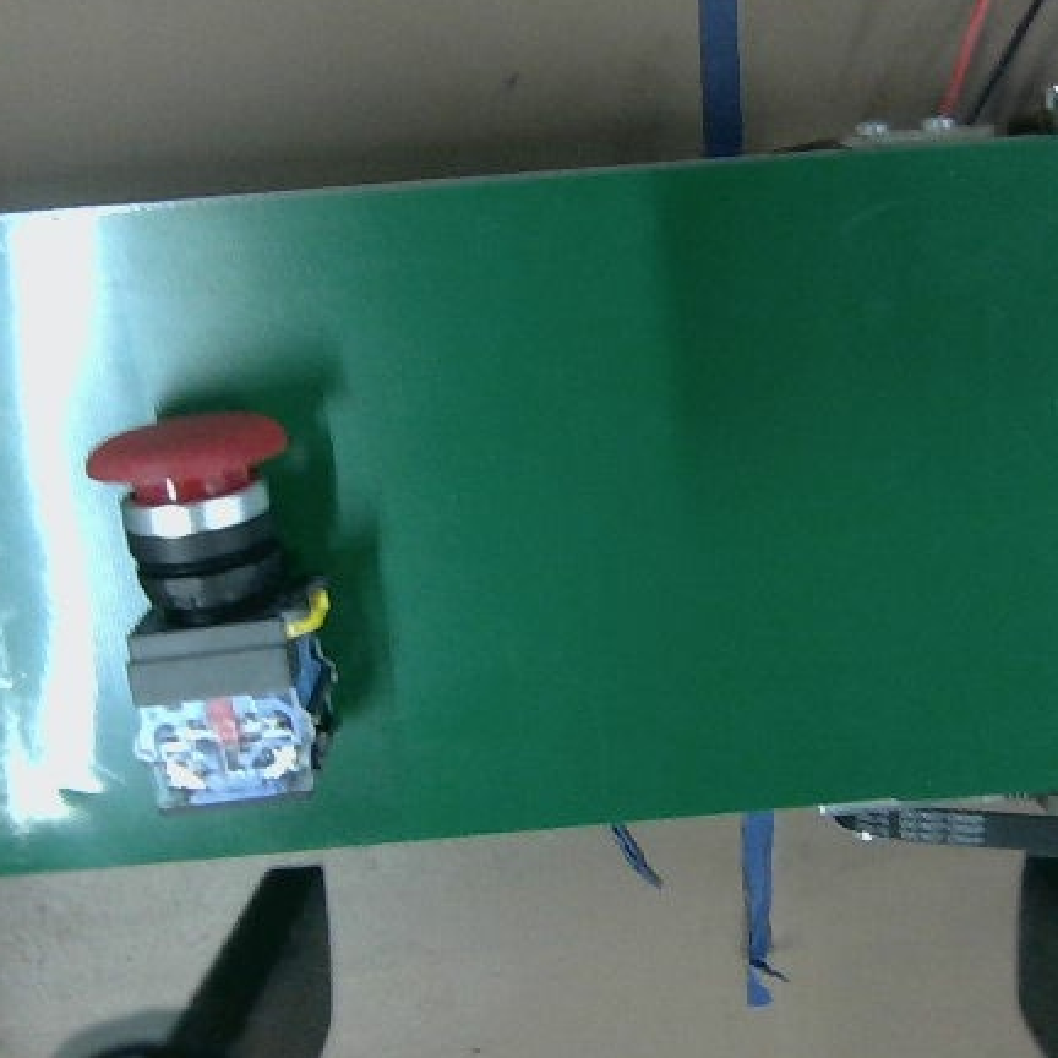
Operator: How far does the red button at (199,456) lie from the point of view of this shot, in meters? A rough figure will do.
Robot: about 0.23 m
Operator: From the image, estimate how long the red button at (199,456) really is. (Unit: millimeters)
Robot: about 39 mm
